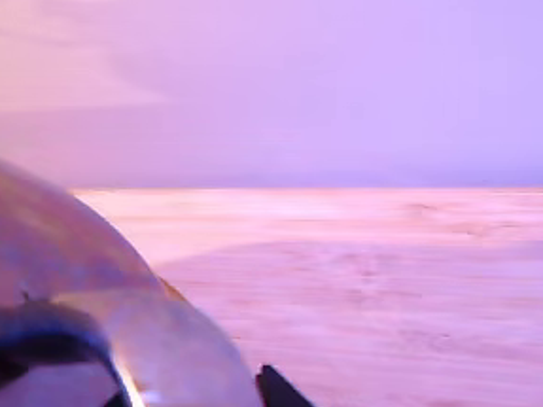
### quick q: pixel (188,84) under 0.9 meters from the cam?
Yes

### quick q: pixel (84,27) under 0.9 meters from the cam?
Yes

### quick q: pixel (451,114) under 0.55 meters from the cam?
Yes

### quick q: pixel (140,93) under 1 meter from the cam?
Yes

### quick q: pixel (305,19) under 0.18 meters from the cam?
No

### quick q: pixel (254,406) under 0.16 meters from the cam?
Yes

